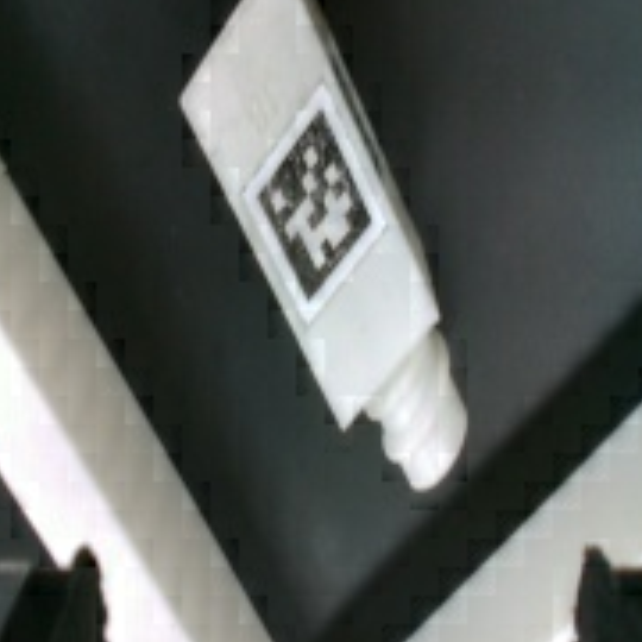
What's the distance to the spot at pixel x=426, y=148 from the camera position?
Approx. 160 mm.
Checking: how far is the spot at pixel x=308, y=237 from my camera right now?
Approx. 135 mm.
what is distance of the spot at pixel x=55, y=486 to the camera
Approx. 155 mm.
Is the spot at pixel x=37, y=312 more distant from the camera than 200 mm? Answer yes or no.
No.
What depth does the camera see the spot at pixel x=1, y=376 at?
Approx. 147 mm.
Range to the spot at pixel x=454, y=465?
Approx. 184 mm.
